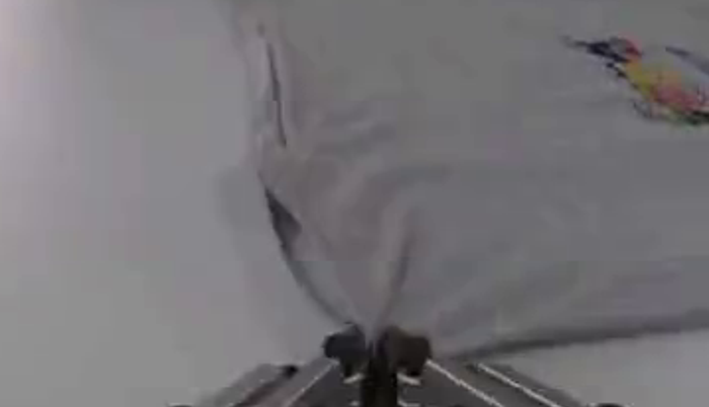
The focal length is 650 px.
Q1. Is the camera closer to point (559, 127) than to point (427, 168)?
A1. Nope.

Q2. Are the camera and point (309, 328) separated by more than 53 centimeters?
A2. Nope.

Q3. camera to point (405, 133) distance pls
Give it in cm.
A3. 34.7 centimeters.

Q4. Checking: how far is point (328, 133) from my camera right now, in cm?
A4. 33.4 centimeters.

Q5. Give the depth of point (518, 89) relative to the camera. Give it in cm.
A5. 41.9 centimeters.

